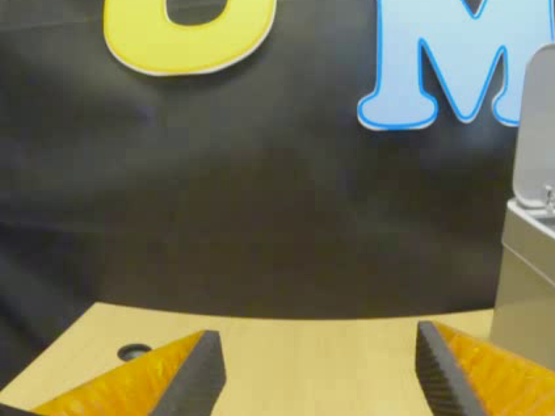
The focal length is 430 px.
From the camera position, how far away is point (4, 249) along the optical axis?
0.714 metres

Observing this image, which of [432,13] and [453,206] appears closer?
[432,13]

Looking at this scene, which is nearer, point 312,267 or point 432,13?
point 432,13

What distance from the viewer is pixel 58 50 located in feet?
1.954

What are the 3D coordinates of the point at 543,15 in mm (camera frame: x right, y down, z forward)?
(432, -342, 510)

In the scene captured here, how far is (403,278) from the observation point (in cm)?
66.1

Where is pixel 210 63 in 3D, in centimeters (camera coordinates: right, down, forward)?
(-10.4, -24.0, 58.5)

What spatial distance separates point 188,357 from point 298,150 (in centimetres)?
50.9

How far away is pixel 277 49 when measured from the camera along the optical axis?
57.2 cm

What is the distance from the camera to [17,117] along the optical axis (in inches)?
24.95

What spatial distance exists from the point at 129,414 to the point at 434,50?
2.035 feet

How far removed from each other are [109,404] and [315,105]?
555 mm

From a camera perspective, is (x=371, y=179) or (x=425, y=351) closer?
(x=425, y=351)

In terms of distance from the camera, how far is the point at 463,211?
0.620 meters

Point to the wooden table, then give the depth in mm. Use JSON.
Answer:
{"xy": [315, 381], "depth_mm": 546}

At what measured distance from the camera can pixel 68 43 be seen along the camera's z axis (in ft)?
1.940

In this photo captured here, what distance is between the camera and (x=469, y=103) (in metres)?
0.566

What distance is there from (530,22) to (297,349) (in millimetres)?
697
